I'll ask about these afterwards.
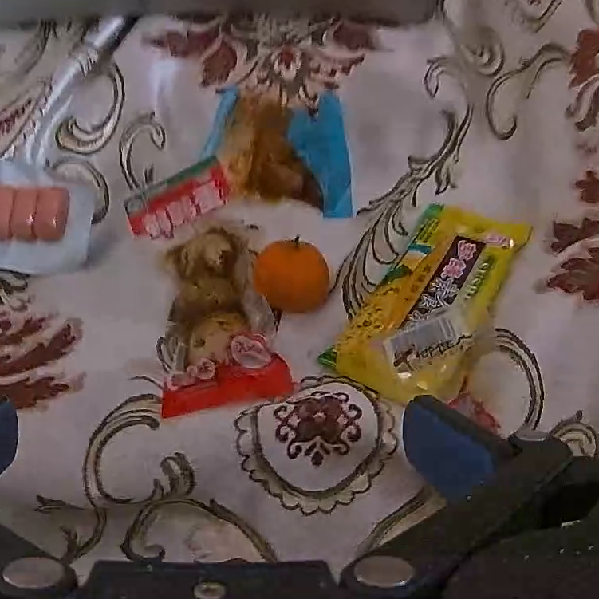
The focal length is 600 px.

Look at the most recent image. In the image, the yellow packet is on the right.
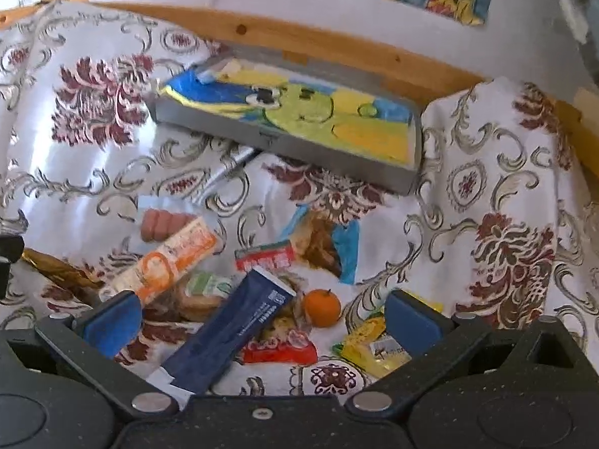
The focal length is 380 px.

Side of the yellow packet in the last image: left.
